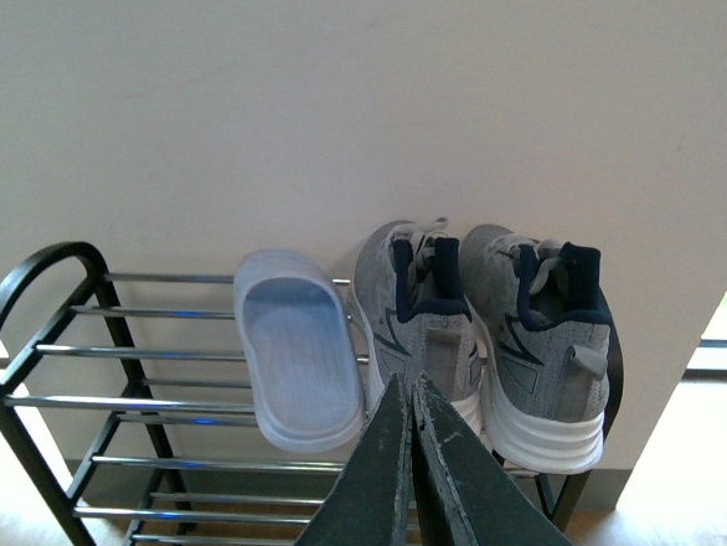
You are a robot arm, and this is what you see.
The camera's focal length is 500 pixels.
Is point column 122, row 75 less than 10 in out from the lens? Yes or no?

No.

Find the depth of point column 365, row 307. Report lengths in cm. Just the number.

42.9

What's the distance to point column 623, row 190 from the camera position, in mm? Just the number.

509

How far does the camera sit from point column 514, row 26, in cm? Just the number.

42.9

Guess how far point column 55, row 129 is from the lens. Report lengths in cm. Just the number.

48.8

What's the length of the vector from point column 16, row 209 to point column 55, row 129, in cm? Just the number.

11.0

